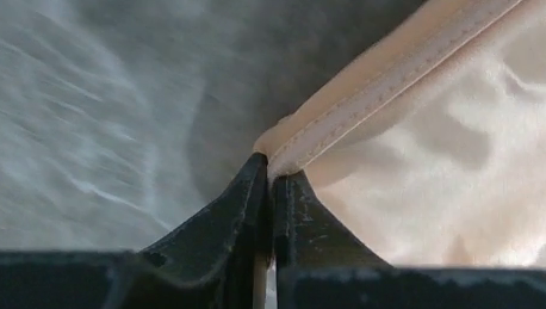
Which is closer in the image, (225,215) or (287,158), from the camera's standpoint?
(225,215)

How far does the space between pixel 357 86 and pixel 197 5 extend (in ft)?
0.17

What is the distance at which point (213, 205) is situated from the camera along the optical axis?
0.345 feet

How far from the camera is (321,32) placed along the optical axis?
154 mm

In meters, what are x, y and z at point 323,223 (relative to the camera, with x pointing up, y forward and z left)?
(-0.012, 0.095, -0.009)

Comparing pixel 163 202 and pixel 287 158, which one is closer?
pixel 287 158

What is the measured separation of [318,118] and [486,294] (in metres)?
0.10

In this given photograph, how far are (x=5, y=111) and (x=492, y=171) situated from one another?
17.1 cm

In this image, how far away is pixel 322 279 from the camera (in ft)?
0.11

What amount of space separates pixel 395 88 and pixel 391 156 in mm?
59

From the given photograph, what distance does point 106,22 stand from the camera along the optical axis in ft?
0.46

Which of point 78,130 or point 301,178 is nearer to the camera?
point 301,178

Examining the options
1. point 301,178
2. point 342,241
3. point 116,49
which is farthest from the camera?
point 116,49

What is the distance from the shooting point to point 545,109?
18.5 centimetres

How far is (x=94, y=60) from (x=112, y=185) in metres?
0.05

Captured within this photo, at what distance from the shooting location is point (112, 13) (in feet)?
0.45

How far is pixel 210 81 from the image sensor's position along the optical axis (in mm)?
157

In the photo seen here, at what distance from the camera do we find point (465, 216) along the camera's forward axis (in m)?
0.21

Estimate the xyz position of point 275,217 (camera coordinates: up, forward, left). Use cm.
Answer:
(-1.2, 10.2, -0.1)

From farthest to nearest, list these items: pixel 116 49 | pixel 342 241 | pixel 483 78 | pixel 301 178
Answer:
pixel 483 78 → pixel 116 49 → pixel 301 178 → pixel 342 241

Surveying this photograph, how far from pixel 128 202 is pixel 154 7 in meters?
0.07

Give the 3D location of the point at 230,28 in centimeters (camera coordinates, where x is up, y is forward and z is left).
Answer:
(3.7, 14.7, 1.2)

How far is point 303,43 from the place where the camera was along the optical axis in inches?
6.12
